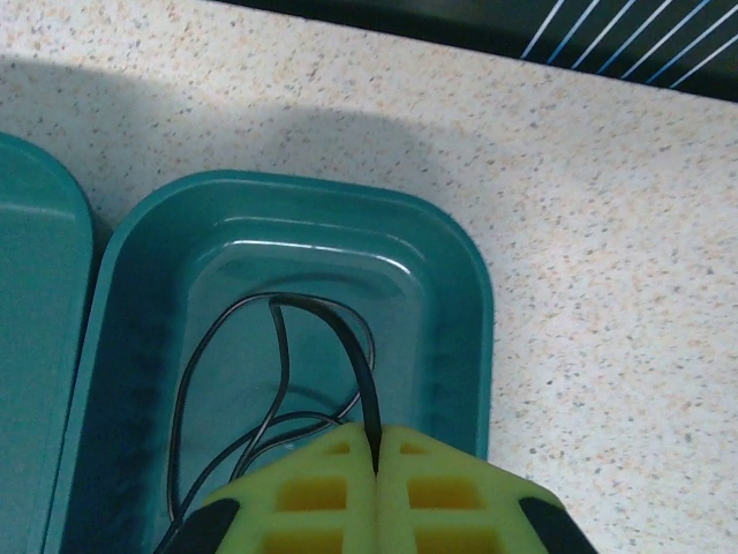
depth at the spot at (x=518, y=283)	0.269 m
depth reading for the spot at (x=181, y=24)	0.268 m
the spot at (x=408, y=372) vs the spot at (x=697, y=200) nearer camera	the spot at (x=408, y=372)
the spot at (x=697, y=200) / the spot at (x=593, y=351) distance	0.127 m
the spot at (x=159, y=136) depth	0.257 m
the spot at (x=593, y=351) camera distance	0.269 m
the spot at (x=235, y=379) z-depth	0.239 m
